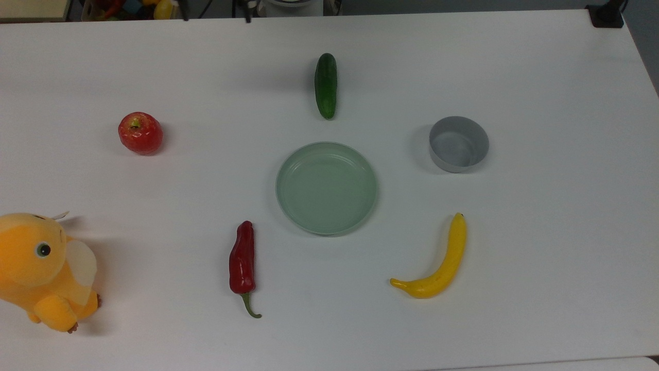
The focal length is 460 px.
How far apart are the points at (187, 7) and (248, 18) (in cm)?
9.3
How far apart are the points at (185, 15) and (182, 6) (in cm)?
1.6
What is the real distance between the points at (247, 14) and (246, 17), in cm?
0.6
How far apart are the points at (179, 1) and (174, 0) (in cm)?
0.8
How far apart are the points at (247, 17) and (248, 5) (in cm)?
1.7
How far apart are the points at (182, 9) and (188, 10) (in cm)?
2.2
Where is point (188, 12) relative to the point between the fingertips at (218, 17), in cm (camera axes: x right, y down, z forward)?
-4.3, -0.7, -0.3
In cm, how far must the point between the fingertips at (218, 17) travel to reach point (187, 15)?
4.4
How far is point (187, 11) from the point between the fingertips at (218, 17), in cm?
4.4
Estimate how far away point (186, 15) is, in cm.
67.2
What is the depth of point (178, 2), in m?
0.651
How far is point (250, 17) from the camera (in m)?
0.674
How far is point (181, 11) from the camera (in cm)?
66.5
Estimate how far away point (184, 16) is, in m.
0.672
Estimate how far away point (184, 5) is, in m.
0.664
